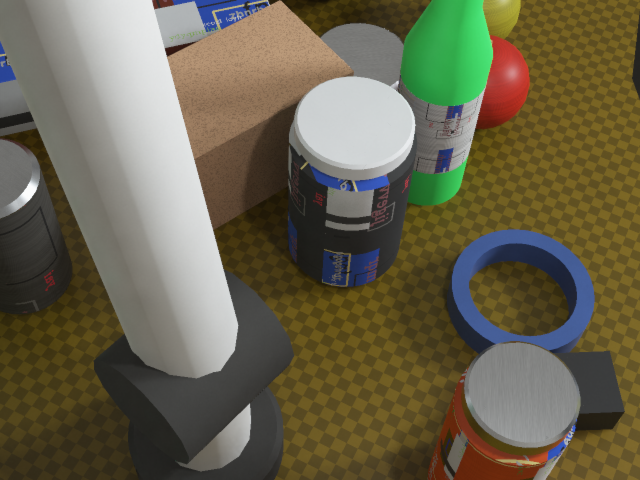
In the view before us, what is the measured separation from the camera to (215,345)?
49.1 centimetres

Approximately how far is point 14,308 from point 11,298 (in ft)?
0.05

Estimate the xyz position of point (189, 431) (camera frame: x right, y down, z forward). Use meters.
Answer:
(-0.066, 0.097, 0.499)

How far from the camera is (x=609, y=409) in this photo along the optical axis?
63.6 cm

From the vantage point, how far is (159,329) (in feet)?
1.53

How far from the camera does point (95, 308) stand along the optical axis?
698 mm

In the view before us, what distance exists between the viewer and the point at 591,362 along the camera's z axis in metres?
0.65

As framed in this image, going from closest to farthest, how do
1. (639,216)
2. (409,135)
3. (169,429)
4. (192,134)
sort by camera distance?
(169,429) → (409,135) → (192,134) → (639,216)

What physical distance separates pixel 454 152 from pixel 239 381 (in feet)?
0.90

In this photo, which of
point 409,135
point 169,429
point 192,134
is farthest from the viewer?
point 192,134

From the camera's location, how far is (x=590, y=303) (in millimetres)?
685

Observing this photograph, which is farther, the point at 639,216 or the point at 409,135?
the point at 639,216

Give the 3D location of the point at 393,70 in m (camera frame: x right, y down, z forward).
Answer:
(0.059, -0.136, 0.787)

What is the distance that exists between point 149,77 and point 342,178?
255mm

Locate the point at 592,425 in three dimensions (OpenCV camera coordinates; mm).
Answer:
(181, 123, 652)

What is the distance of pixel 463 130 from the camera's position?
690 millimetres

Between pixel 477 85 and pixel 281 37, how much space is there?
0.513 feet

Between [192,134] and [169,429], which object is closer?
[169,429]

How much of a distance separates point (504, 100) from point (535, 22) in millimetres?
155

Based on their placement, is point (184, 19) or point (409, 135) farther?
point (184, 19)

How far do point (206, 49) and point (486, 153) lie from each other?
239 mm

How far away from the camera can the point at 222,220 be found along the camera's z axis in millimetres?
736

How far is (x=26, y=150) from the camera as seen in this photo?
0.62 meters
